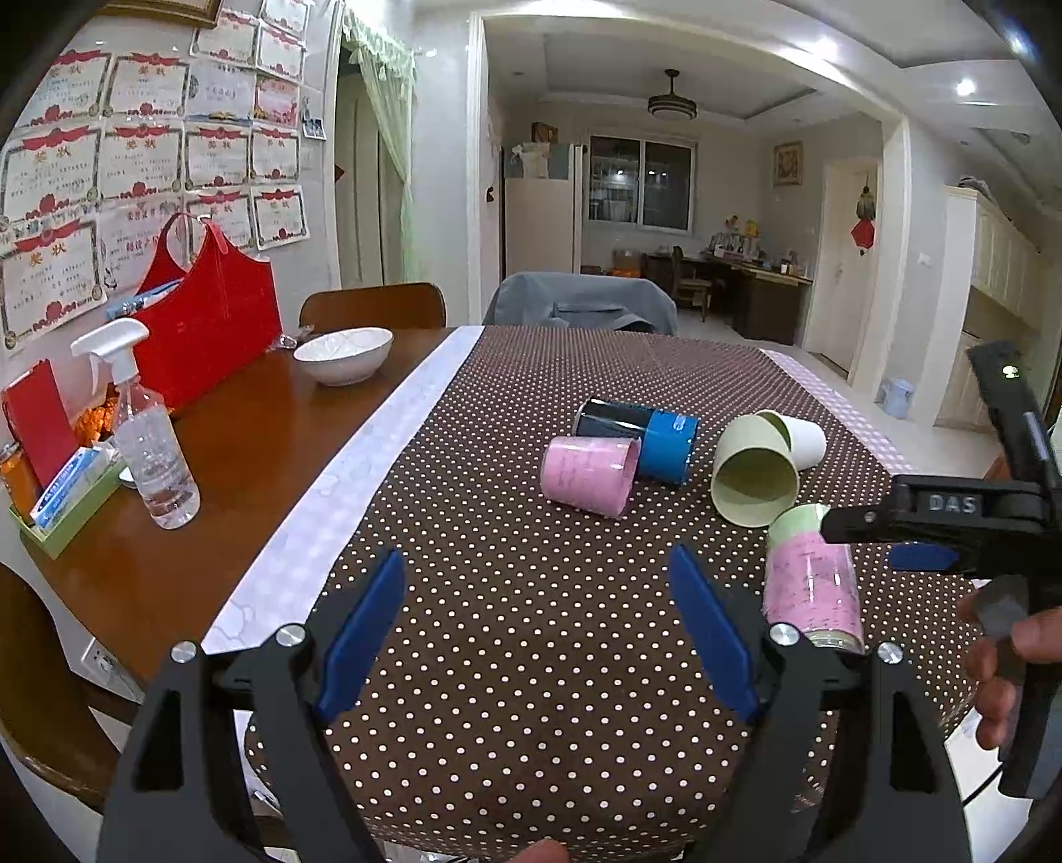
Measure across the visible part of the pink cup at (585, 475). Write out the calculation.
Real size ≈ 5.8 cm
Opposite edges: (578, 507), (596, 437)
Size in the image = √((596 − 578)² + (507 − 437)²) = 72 px
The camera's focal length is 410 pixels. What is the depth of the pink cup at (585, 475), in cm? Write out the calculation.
Distance from the camera = focal length × real size ÷ size in the image = 410 × 5.8 ÷ 72 = 33.0 cm
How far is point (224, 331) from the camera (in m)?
0.630
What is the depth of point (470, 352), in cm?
69.0
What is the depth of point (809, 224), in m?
3.042
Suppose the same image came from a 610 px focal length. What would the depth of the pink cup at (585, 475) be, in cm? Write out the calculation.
Distance from the camera = focal length × real size ÷ size in the image = 610 × 5.8 ÷ 72 = 49.1 cm
